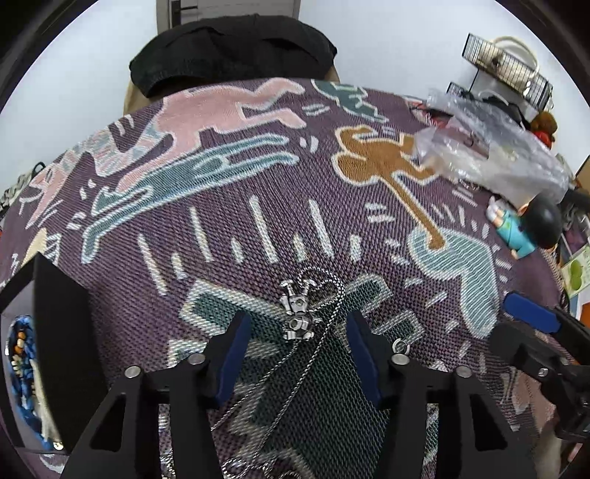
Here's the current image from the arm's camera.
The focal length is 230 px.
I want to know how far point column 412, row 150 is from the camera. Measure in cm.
24.4

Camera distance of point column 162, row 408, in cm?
9.1

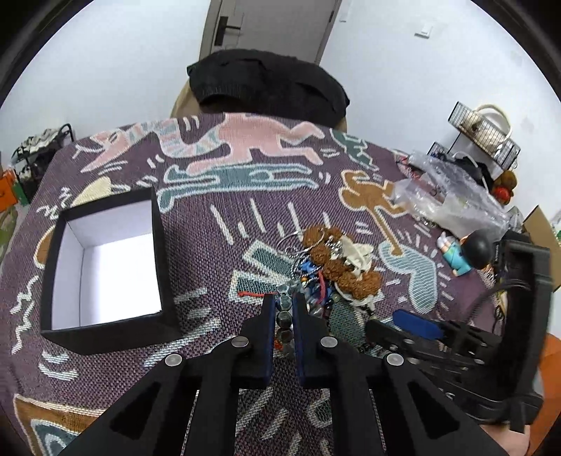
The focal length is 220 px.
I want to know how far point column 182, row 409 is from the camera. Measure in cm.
5.1

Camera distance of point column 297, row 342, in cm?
8.2

